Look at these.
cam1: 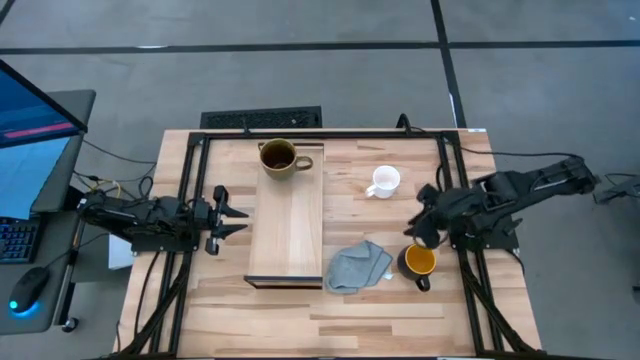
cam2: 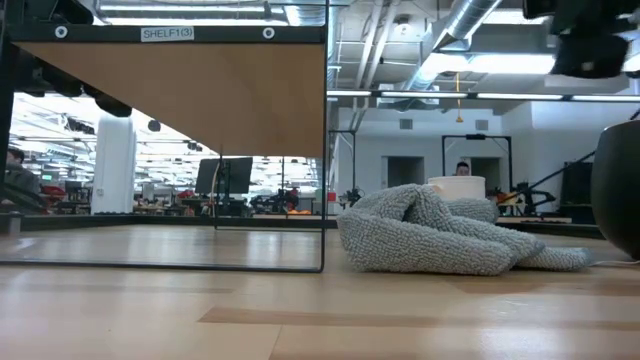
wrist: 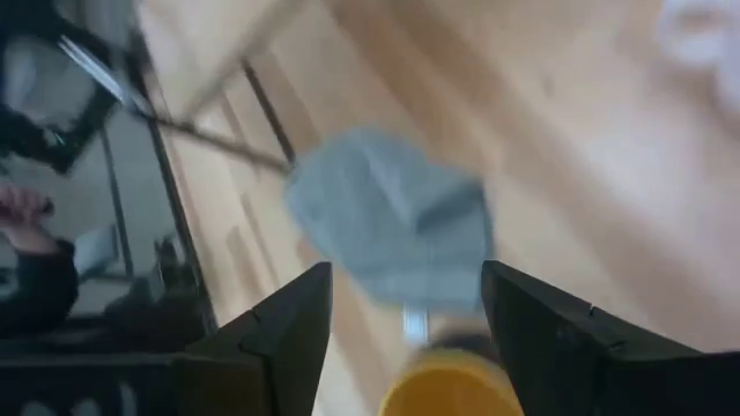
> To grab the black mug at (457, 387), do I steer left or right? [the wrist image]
right
